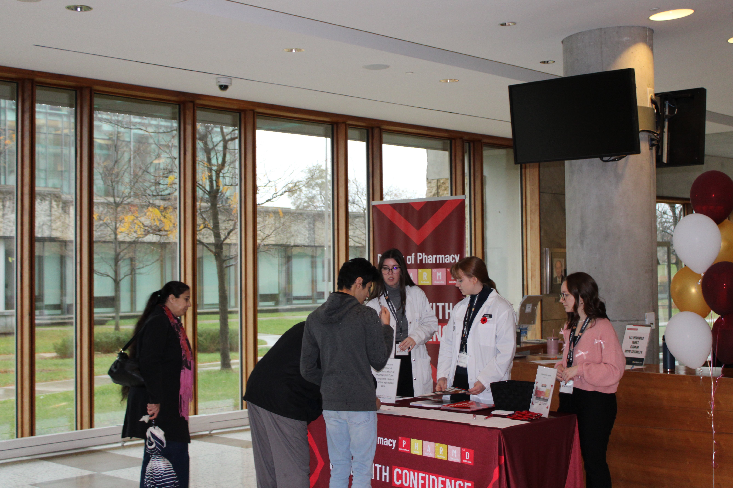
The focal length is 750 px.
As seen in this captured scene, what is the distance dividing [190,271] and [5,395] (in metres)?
2.10

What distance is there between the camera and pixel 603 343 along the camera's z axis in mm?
4227

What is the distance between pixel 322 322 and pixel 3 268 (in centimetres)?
434

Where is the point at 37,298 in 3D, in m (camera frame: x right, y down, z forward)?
(-3.09, 0.51, 7.05)

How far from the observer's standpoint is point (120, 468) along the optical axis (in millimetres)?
6456

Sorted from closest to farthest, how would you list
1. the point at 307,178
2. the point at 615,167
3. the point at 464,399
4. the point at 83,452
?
the point at 464,399 < the point at 615,167 < the point at 83,452 < the point at 307,178

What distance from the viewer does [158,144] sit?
785 cm

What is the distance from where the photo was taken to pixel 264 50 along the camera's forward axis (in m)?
6.39

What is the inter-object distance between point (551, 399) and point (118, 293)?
15.4 ft

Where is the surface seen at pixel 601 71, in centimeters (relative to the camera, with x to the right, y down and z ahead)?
(185, -136, 583)

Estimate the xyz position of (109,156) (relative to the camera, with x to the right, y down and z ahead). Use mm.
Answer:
(-2585, -877, 7520)

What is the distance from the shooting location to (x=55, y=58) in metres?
6.51

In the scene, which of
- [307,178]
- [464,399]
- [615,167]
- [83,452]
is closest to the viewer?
[464,399]

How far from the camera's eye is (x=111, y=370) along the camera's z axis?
409 centimetres

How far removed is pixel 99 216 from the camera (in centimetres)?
746

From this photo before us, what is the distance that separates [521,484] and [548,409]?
425 millimetres

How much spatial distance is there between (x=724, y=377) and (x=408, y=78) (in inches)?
163

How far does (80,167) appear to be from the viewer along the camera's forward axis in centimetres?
726

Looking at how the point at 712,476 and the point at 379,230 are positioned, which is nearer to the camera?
the point at 712,476

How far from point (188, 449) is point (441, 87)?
440 centimetres

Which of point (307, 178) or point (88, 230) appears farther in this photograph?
point (307, 178)

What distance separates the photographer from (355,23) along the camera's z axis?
5.81 meters

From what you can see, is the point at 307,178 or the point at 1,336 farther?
the point at 307,178
